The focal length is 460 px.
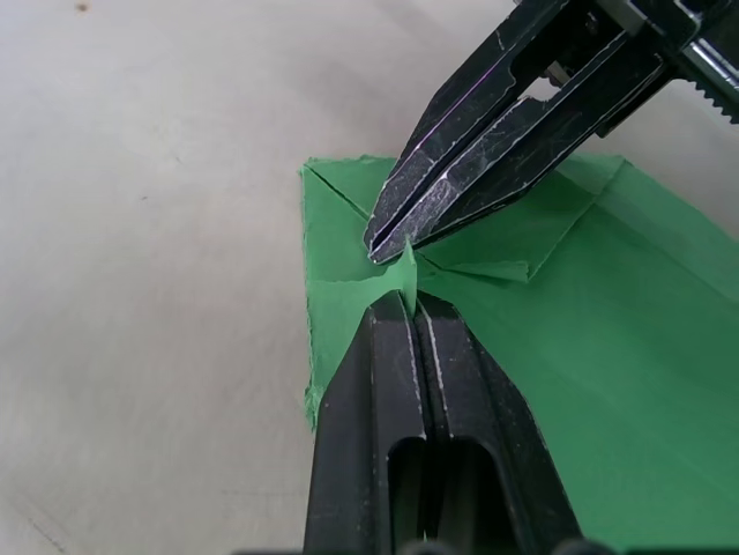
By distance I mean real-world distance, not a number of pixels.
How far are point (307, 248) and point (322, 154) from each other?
0.038 m

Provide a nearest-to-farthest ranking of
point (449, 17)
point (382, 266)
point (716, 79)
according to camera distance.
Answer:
point (716, 79) < point (382, 266) < point (449, 17)

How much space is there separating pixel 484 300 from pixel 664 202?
0.277ft

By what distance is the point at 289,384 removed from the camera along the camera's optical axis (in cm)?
11.2

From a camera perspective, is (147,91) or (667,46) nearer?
(667,46)

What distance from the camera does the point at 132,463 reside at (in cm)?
10.3

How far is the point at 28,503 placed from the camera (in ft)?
0.321

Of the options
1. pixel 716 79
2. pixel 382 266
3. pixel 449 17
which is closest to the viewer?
pixel 716 79

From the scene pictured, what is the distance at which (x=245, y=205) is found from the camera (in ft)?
0.452

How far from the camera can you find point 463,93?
0.107 m

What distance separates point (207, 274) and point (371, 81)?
0.306 ft

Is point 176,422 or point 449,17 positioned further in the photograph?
point 449,17

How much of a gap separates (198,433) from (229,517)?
2.0 centimetres

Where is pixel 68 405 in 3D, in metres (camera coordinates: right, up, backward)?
(-0.072, -0.031, -0.107)

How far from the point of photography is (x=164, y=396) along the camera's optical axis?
11.0 cm

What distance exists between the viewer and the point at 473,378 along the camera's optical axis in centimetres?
6.5

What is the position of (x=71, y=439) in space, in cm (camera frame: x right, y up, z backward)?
(-6.9, -3.8, -10.4)

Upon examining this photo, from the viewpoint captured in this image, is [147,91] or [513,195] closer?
[513,195]

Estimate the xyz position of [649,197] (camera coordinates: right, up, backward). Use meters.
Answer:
(0.096, 0.027, -0.155)

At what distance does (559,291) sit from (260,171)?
0.319 feet

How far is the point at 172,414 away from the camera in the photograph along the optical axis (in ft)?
0.354

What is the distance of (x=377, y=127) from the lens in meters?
0.155
